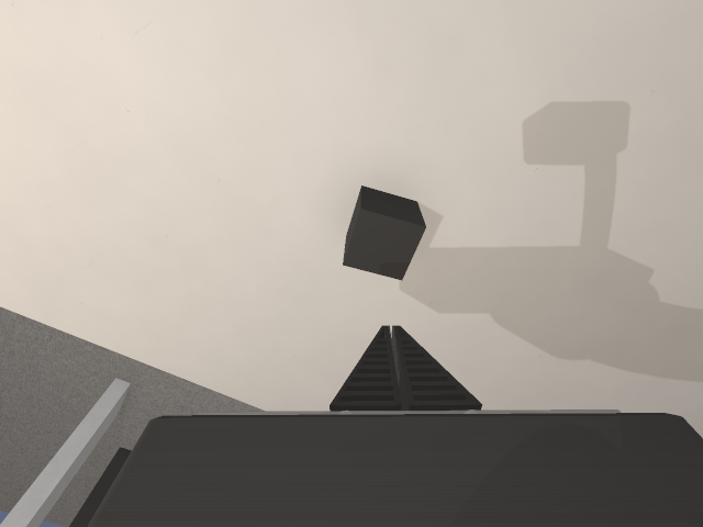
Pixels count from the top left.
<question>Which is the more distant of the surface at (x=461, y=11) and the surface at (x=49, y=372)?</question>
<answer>The surface at (x=49, y=372).</answer>
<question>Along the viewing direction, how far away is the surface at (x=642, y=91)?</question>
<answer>20.7 cm.</answer>
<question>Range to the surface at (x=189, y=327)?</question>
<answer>34.1 cm.</answer>
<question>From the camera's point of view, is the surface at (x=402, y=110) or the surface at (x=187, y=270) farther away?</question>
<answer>The surface at (x=187, y=270).</answer>
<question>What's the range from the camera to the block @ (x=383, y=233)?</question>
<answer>21.9 cm.</answer>
